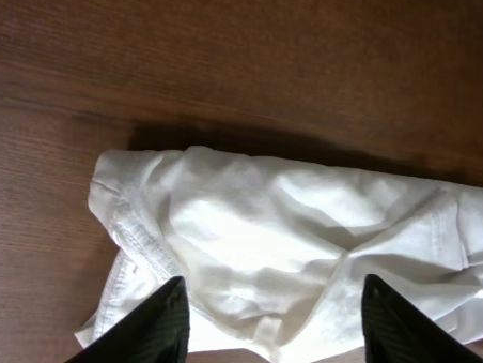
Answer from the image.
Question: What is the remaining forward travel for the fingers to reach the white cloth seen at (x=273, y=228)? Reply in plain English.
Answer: 82mm more.

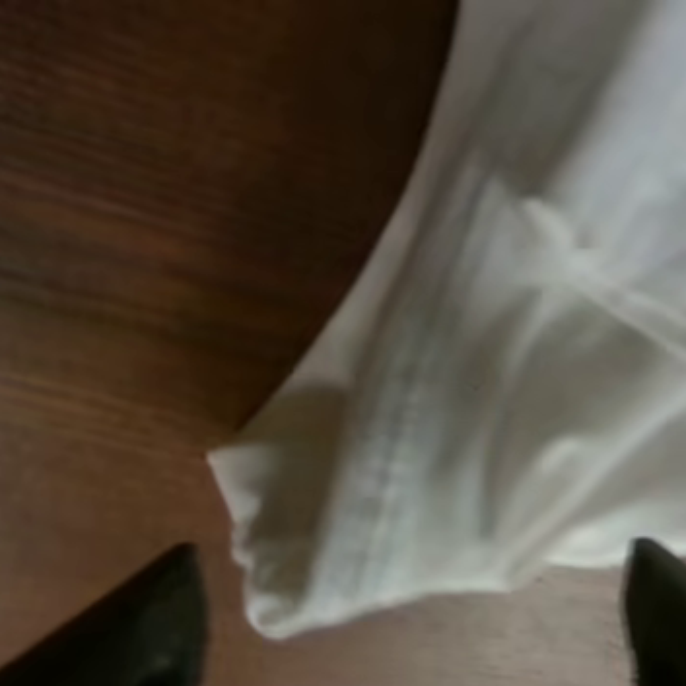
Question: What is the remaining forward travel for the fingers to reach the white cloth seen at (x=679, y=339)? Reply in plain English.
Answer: 53mm more.

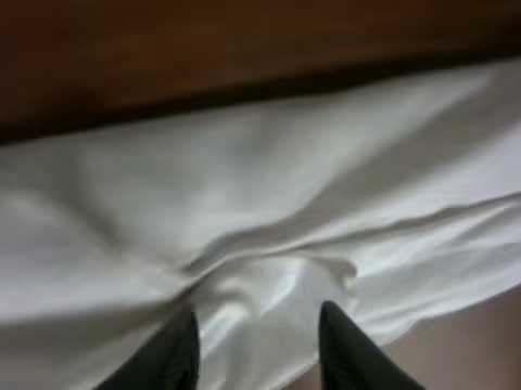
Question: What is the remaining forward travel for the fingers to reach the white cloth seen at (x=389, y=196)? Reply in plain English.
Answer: 64mm more.

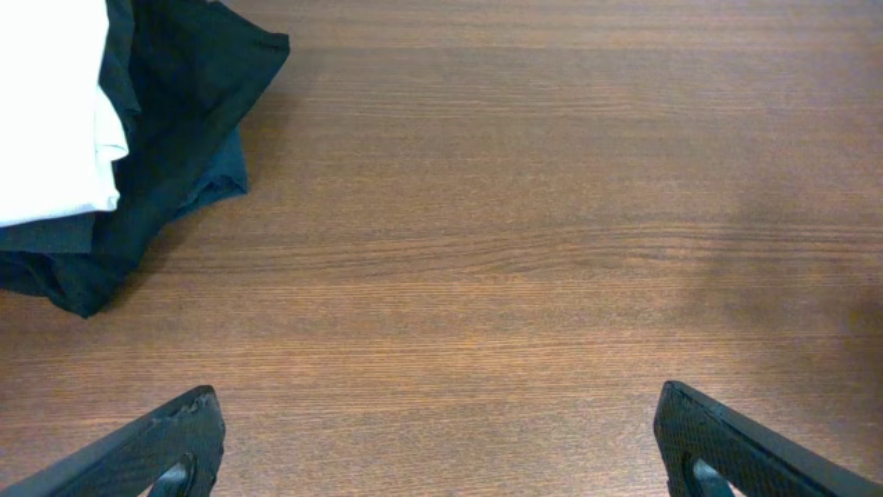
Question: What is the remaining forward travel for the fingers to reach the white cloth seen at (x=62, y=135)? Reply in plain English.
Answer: 202mm more.

